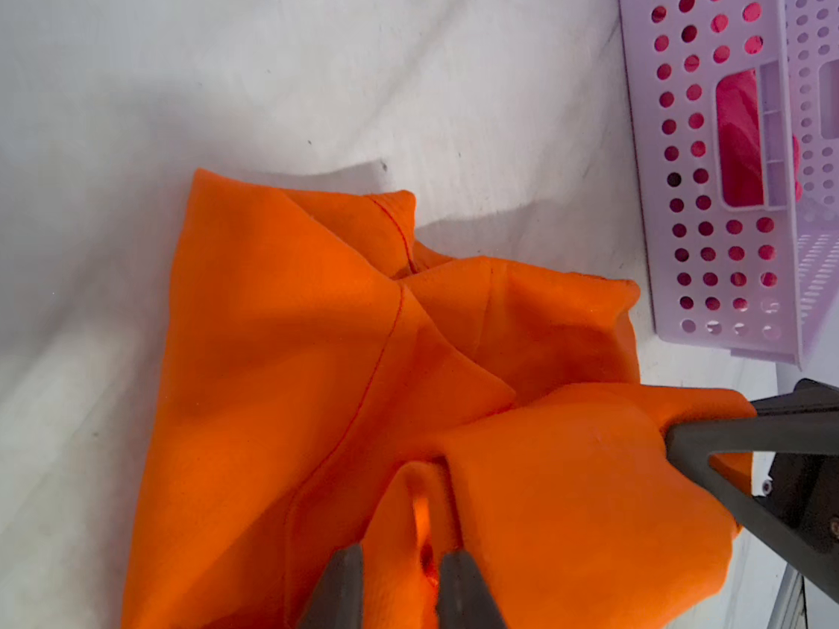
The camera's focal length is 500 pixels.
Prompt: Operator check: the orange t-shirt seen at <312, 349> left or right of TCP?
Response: left

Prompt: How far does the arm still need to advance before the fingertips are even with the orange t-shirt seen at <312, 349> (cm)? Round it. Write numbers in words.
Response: six centimetres

